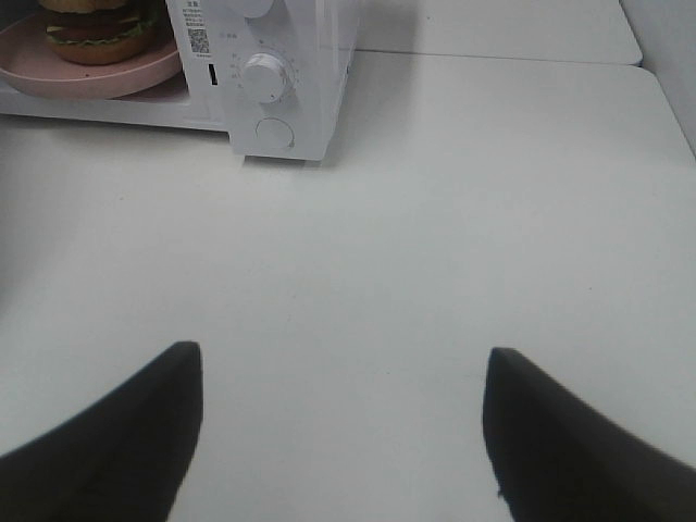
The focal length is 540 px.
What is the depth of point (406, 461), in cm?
35.0
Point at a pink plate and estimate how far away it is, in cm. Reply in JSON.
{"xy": [29, 65], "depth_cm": 51.4}
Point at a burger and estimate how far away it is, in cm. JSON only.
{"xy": [88, 32], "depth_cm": 46.9}
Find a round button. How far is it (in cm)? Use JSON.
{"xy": [266, 81], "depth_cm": 43.5}
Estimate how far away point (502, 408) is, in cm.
11.0
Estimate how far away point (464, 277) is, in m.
0.44
